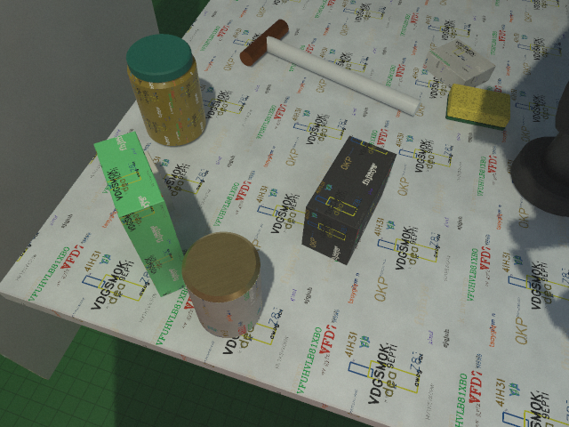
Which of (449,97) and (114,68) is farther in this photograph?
(114,68)

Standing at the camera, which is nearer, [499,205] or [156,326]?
[156,326]

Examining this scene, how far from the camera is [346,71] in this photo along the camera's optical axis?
27.51 inches

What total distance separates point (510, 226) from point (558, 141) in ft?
0.391

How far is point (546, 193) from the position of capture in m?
0.567

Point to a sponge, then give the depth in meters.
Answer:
(478,107), 0.661 meters

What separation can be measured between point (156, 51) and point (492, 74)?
54.6 centimetres

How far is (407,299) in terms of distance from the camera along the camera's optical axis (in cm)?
51.6

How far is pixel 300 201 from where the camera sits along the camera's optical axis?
1.932ft

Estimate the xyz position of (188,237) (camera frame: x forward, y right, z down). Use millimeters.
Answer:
(554, -120, 30)

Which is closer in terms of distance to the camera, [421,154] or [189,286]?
[189,286]

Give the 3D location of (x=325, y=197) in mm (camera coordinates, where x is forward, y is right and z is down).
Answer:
(489, 46, -18)

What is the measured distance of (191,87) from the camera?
0.570 metres

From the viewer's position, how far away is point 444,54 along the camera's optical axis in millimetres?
721

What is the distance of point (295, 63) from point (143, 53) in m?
0.274

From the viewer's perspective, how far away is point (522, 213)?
1.928ft

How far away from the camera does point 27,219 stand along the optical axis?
1.011 m

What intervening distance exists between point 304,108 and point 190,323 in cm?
37.2
